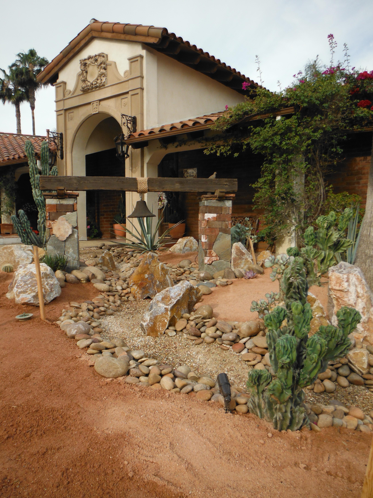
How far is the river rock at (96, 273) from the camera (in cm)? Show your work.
Endpoints: (89, 266), (104, 279)
Actual span ≈ 35.2 cm
Span in the image = √((104 - 89)² + (279 - 266)²) = 20 px
Focal length ≈ 320 px
Depth = focal length × actual span / span in the image = 320 × 35.2 / 20 = 563.2 cm
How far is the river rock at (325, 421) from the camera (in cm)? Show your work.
Endpoints: (317, 420), (332, 421)
Actual span ≈ 9.8 cm
Span in the image = √((332 - 317)² + (421 - 420)²) = 15 px
Depth = focal length × actual span / span in the image = 320 × 9.8 / 15 = 209.1 cm
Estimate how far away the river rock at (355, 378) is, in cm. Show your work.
Endpoints: (348, 375), (363, 384)
Actual span ≈ 15.3 cm
Span in the image = √((363 - 348)² + (384 - 375)²) = 17 px
Depth = focal length × actual span / span in the image = 320 × 15.3 / 17 = 288.0 cm
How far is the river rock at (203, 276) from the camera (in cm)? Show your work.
Endpoints: (197, 275), (212, 278)
Actual span ≈ 27.0 cm
Span in the image = √((212 - 197)² + (278 - 275)²) = 15 px
Depth = focal length × actual span / span in the image = 320 × 27.0 / 15 = 576.0 cm
